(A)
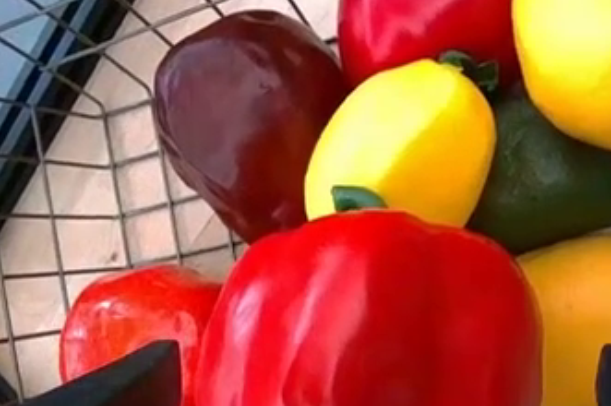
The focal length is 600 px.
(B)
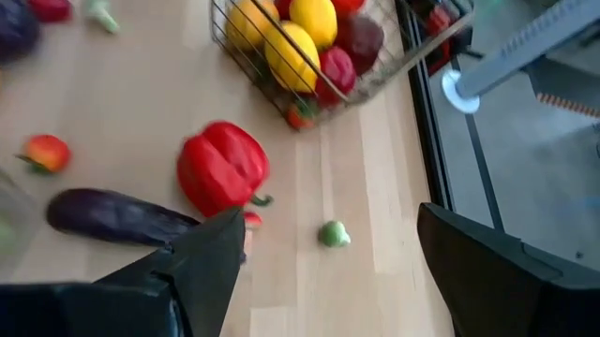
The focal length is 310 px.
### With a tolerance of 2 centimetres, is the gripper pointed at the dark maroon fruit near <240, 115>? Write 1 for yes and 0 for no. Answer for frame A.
0

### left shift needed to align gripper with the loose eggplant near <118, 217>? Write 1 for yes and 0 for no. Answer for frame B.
1

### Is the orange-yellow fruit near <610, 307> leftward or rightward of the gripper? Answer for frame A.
right

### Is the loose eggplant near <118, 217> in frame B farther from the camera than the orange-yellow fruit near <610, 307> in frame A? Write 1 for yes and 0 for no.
1

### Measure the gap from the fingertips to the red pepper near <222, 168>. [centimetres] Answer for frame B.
16.3

